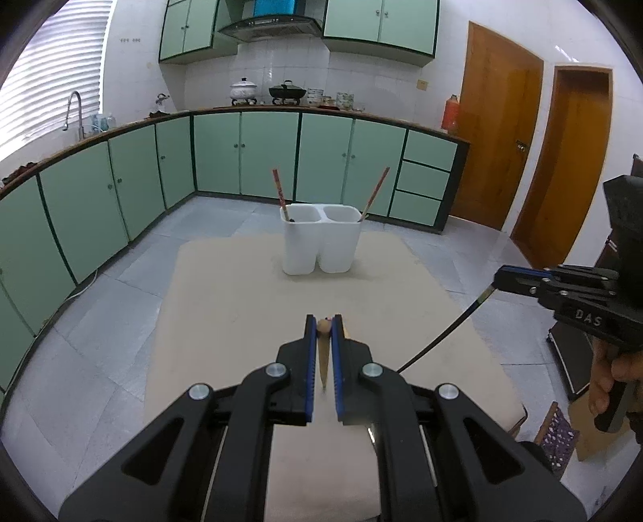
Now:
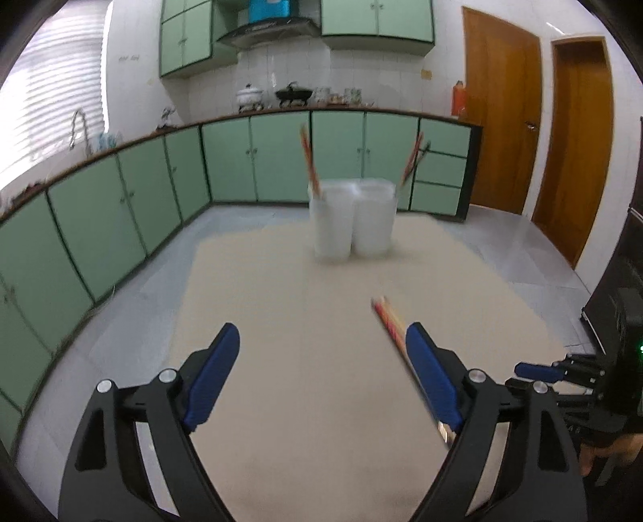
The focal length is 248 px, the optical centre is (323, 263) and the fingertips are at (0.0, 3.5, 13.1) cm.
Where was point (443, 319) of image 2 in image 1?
[390, 339]
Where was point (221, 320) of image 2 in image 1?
[195, 324]
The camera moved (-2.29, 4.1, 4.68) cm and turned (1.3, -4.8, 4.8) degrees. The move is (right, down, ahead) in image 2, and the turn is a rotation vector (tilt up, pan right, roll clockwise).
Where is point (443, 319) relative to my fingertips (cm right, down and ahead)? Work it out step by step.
In image 1: (390, 339)
Lens distortion: too large to triangulate
Depth by eye ≈ 31.9 cm
Right of the camera ≈ 17.2 cm
Down from the camera ≈ 8.1 cm
Offset = (right, down, depth) - fingertips = (17.2, 8.1, 31.9) - (0.0, 3.5, 13.1) = (17.2, 4.6, 18.8) cm
Between the fingers? no
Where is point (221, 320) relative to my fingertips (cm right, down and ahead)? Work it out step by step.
In image 1: (195, 324)
Lens distortion: too large to triangulate
Depth by eye ≈ 32.6 cm
Right of the camera ≈ -14.5 cm
Down from the camera ≈ 8.1 cm
Offset = (right, down, depth) - fingertips = (-14.5, 8.1, 32.6) - (0.0, 3.5, 13.1) = (-14.5, 4.6, 19.5) cm
Between the fingers? no
